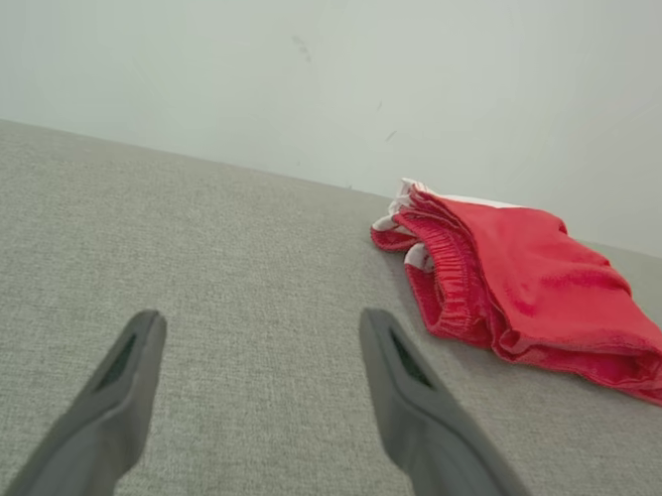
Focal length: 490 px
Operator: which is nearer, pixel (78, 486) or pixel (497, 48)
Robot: pixel (78, 486)
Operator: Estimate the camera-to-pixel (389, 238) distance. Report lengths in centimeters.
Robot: 32.9 centimetres
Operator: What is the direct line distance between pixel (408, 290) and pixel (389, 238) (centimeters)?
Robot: 4.6 centimetres
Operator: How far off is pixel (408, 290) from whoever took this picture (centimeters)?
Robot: 29.6 centimetres
